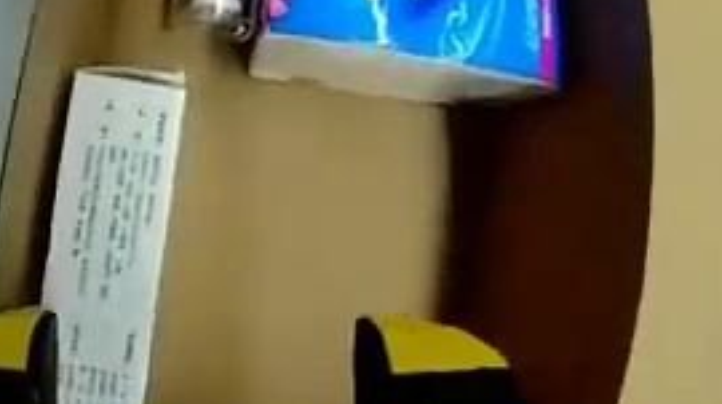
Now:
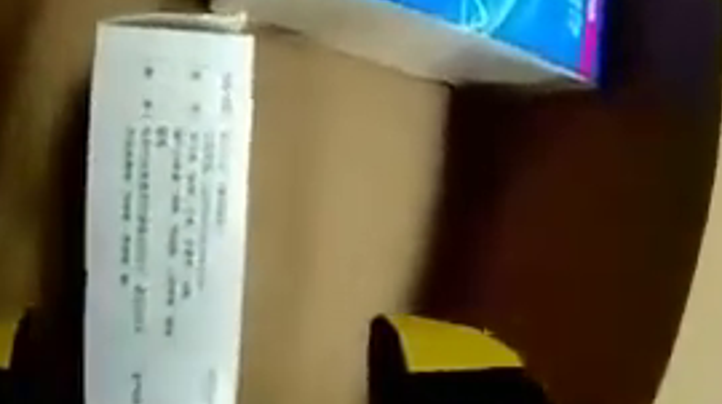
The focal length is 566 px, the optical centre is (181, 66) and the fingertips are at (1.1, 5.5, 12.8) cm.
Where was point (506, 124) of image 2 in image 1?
[498, 129]
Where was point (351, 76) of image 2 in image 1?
[366, 109]
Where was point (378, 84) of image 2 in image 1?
[388, 112]
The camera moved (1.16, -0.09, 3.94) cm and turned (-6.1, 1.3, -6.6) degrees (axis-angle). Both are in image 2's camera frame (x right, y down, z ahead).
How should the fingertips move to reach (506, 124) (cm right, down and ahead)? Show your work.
Same point in image 1: (498, 129)
Lens distortion: large, but it has little effect on this depth
Without the rotation = (498, 129) rotated by (6.1, -1.3, 6.6) degrees = (473, 103)
Disparity in x = 473 - 506 = -33 px
Pixels from centre = 473 - 181 = 292 px
Depth = (focal length · move right - pixels from centre · move ahead) / disparity = (566 · 1.16 - 292 · 3.94) / (-33) = (656.56 - 1150.48) / (-33) = -493.92 / (-33) = 15.0 cm
Right of the camera ≈ 9.8 cm
Down from the camera ≈ 1.7 cm
From the fingertips = (right, down, depth) - fingertips = (9.8, 1.7, 15.0) - (1.1, 5.5, 12.8) = (8.7, -3.8, 2.2) cm
Between the fingers? no
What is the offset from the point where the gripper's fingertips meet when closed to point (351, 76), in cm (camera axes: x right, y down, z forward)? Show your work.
Same point in image 1: (366, 109)
Lens distortion: small
Without the rotation = (366, 109) rotated by (6.1, -1.3, 6.6) degrees = (349, 69)
Disparity in y = 69 - 76 = -7 px, too small to triangulate
Depth ≈ 16.3 cm
Right of the camera ≈ 5.1 cm
Down from the camera ≈ 0.3 cm
From the fingertips = (right, down, depth) - fingertips = (5.1, 0.3, 16.3) - (1.1, 5.5, 12.8) = (4.0, -5.2, 3.5) cm
Between the fingers? no
